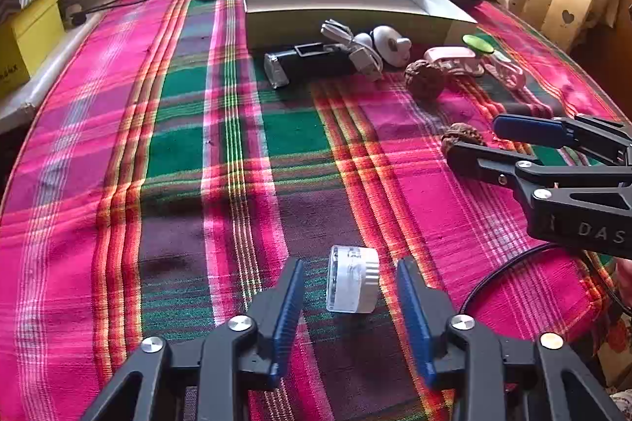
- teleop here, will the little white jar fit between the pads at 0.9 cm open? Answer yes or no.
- no
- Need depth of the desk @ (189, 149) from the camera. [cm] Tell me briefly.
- 16.3 cm or so.
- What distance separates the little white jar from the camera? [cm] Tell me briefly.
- 11.0 cm, roughly.
